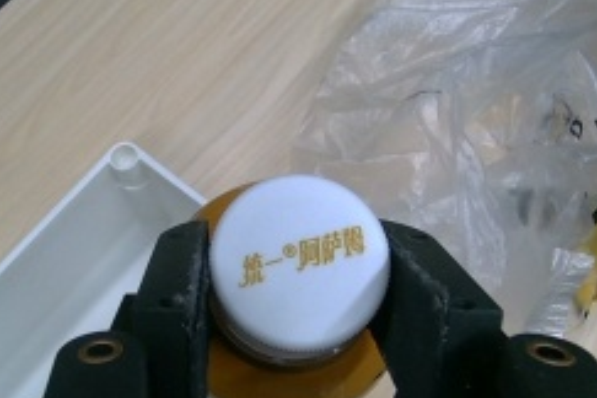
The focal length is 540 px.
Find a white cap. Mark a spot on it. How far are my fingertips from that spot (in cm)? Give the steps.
Where the fingertips would meet: pixel (291, 266), depth ~ 11.4 cm
White cap: pixel (298, 241), depth ~ 9.2 cm
Ahead = object depth - fingertip depth = 9.2 - 11.4 = -2.2 cm
Right of the fingertips ~ -0.1 cm
Down from the fingertips ~ -0.6 cm
Straight-line distance = sqrt(ahead**2 + right**2 + down**2) = sqrt((-2.2)**2 + (-0.1)**2 + (-0.6)**2) = 2.3 cm
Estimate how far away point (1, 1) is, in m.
1.36
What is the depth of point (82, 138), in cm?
41.6
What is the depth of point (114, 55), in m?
0.44
